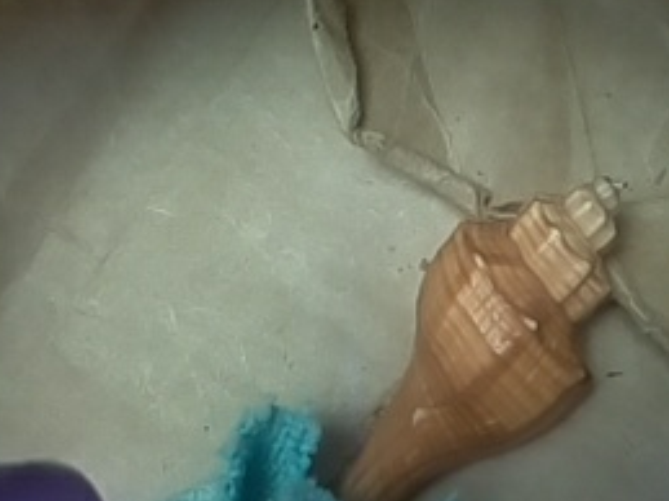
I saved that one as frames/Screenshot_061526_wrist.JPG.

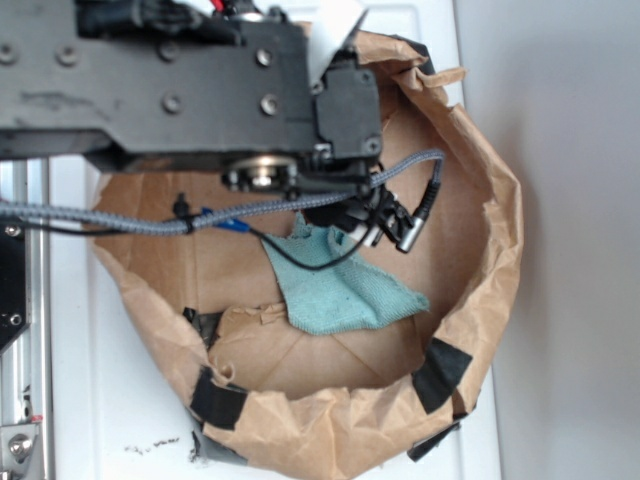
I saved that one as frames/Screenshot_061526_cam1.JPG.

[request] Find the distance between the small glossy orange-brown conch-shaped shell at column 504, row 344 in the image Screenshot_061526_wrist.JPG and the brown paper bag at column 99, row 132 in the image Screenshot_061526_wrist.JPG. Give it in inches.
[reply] 3.4 in
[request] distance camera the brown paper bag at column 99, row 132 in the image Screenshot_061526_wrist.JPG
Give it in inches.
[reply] 6.5 in
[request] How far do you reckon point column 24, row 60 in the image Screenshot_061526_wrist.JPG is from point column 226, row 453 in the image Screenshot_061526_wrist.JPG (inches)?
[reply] 3.1 in
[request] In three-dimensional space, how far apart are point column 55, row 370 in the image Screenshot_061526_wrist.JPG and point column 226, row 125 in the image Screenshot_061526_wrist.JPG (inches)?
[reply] 2.2 in
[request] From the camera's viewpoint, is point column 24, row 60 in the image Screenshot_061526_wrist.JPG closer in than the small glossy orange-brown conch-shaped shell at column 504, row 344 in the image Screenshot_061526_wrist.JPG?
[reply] no
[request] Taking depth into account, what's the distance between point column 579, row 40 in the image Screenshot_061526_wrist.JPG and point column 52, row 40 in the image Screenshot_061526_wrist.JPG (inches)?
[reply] 3.8 in
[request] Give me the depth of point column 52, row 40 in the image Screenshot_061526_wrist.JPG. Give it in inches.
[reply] 6.2 in
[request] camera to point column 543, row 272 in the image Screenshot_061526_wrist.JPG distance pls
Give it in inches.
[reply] 5.3 in
